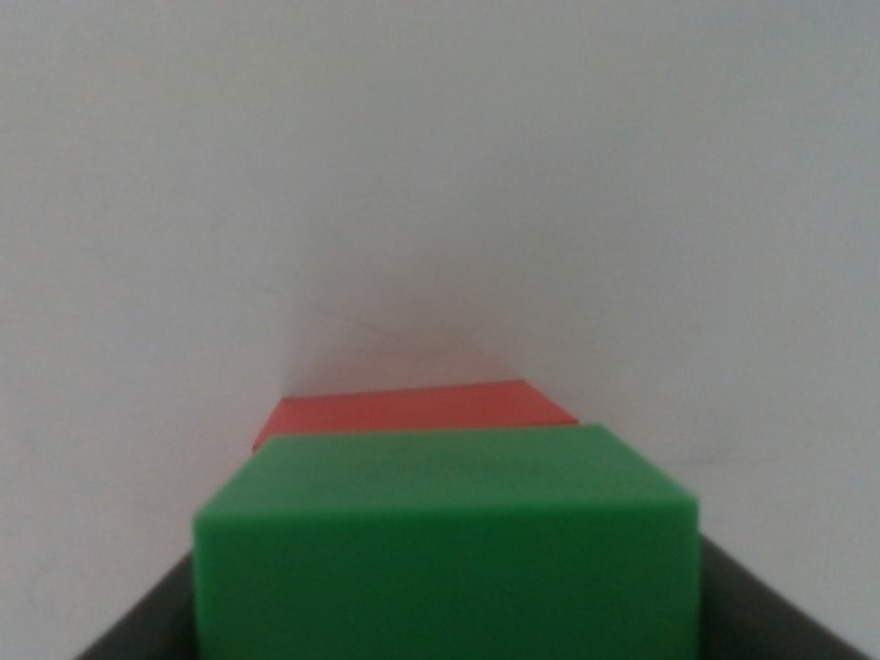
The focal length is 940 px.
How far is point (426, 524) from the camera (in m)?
0.09
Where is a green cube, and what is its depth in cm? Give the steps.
Pixel: (447, 571)
Edge pixels: (198, 586), (698, 586)
Size in pixels = 698 - 198 = 500 px
Physical size ≈ 5.1 cm
Distance = focal length * physical size / size in pixels = 940 * 5.1 / 500 = 9.6 cm
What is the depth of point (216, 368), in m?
0.18
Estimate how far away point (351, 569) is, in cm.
9.4
